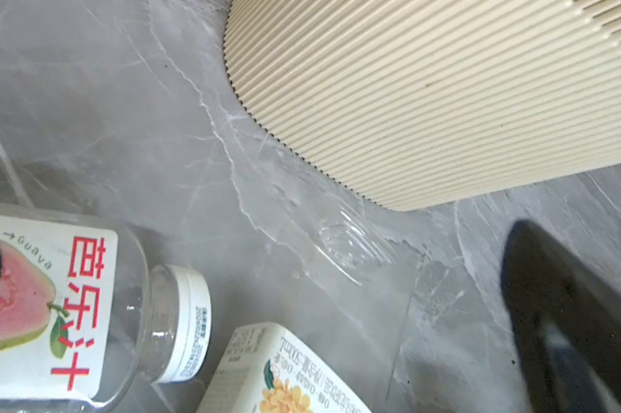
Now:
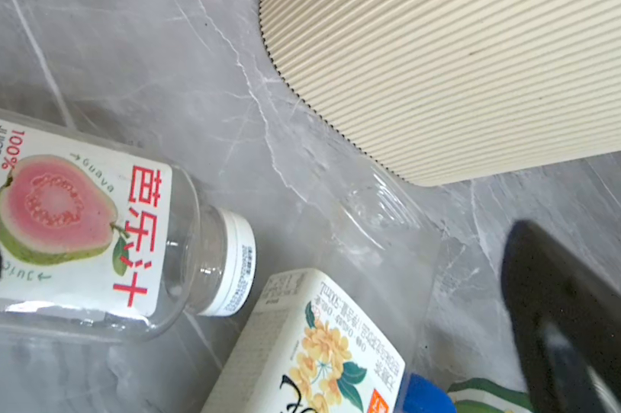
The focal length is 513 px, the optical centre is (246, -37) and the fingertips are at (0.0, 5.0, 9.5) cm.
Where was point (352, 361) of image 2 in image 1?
out of view
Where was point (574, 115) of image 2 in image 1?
[538, 140]
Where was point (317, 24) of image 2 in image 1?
[277, 59]
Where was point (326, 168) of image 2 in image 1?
[297, 204]
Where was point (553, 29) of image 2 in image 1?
[504, 59]
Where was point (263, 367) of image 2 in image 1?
out of view
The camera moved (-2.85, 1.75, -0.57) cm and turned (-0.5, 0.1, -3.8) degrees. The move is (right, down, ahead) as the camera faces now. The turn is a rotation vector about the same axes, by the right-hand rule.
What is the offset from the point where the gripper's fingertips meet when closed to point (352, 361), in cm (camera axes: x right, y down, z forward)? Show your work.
Same point in image 1: out of view, so can't triangulate
Depth by eye ≈ 21.6 cm
Right of the camera ≈ 4.5 cm
Down from the camera ≈ 15.7 cm
Offset = (right, down, depth) − fingertips = (4.5, 15.7, 21.6) − (0.0, 5.0, 9.5) = (4.5, 10.7, 12.1) cm
Would closing now pinch that exact spot? no
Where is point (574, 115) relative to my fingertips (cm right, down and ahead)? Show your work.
Same point in image 1: (538, 140)
Lens distortion: small
With the camera's turn undone = (538, 140) rotated by (0.5, -0.1, 3.8) degrees = (524, 154)
Disparity in x = 524 − 574 = -50 px
Pixels from centre = 524 − 246 = 278 px
Depth = (focal length × move right − pixels from centre × move ahead) ÷ disparity = (513 × (-2.85) − 278 × (-0.57)) ÷ (-50) = (-1462.05 − (-158.46)) ÷ (-50) = -1303.59 ÷ (-50) = 26.1 cm
Right of the camera ≈ 16.7 cm
Down from the camera ≈ 7.2 cm
Offset = (right, down, depth) − fingertips = (16.7, 7.2, 26.1) − (0.0, 5.0, 9.5) = (16.7, 2.2, 16.6) cm
Would closing now pinch that exact spot? no
